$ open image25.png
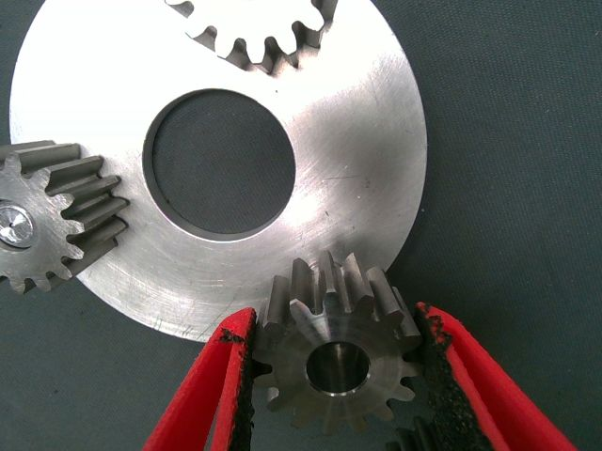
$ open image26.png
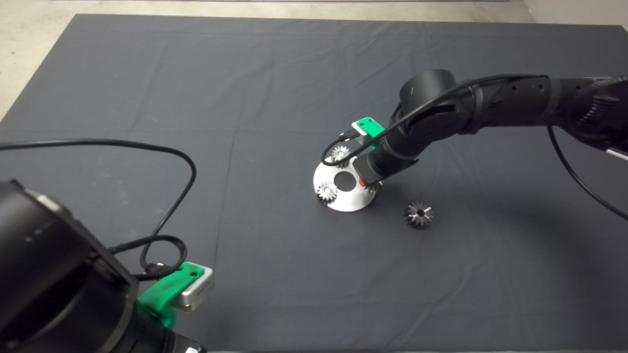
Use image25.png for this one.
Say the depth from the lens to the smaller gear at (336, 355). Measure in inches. 3.5
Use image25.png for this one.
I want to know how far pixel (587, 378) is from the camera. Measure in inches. 6.0
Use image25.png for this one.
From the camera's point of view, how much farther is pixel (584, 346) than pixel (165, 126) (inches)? 1.2
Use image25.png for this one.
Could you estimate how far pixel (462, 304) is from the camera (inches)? 5.5
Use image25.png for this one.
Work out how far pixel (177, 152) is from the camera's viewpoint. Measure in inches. 4.8
